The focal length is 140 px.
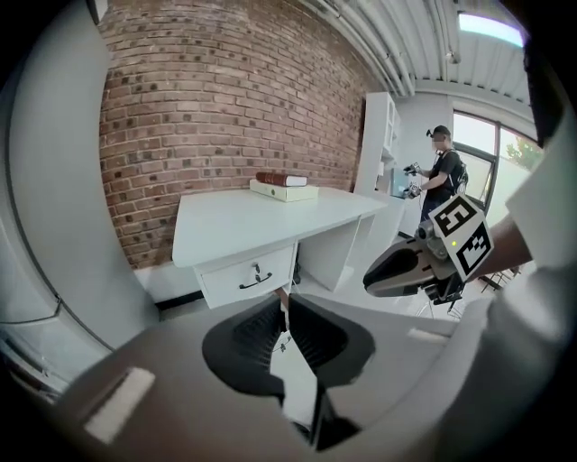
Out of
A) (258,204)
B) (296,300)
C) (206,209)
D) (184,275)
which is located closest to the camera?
(296,300)

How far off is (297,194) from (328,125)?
91.6 centimetres

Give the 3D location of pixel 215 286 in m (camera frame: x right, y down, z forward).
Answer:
(-0.185, 0.159, 0.330)

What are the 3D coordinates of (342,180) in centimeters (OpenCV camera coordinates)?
(66.9, -54.5, 144.5)

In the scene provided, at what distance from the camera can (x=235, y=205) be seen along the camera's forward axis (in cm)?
50.6

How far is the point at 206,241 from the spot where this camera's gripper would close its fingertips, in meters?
0.233

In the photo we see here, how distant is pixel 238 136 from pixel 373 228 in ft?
5.348

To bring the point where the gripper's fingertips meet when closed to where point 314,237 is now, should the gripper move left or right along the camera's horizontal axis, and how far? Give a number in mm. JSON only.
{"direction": "right", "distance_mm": 236}

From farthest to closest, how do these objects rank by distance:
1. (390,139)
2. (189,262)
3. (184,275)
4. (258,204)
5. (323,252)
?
(390,139)
(323,252)
(184,275)
(258,204)
(189,262)

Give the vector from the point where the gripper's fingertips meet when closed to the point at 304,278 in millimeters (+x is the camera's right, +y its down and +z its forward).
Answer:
(175, 400, 1065)

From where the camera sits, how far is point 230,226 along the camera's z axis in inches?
13.23

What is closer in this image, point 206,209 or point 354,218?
point 206,209

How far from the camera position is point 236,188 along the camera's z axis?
790 mm

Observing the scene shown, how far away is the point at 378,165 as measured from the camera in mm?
1243

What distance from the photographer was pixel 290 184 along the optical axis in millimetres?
576

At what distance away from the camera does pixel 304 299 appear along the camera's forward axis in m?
0.099

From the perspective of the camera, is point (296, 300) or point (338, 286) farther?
point (338, 286)

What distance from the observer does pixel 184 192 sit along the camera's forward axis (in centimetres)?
61.7

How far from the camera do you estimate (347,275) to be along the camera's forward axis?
121.2cm

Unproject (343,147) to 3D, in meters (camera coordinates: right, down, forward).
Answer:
(0.617, -0.844, 1.231)

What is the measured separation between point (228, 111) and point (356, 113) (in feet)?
4.694

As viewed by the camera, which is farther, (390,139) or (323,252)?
(390,139)

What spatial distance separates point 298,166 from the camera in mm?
1007

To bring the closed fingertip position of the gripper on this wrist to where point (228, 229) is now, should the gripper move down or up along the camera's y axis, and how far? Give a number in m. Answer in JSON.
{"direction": "up", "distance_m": 0.050}

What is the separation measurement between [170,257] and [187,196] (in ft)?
1.336

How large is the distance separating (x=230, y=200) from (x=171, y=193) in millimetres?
358

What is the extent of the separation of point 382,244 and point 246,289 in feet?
5.298
